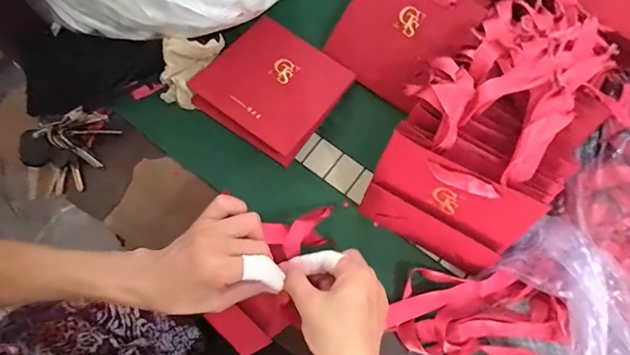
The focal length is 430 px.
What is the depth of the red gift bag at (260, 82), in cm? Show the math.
Edge pixels: (220, 53), (322, 121)
Actual size ≈ 14.3 cm
Size in pixels = √((322 − 220)² + (121 − 53)²) = 123 px
Depth = focal length × actual size ÷ size in pixels = 430 × 14.3 ÷ 123 = 50.0 cm
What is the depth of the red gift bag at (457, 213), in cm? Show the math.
Edge pixels: (379, 161), (525, 233)
Actual size ≈ 15.3 cm
Size in pixels = √((525 − 379)² + (233 − 161)²) = 163 px
Depth = focal length × actual size ÷ size in pixels = 430 × 15.3 ÷ 163 = 40.4 cm
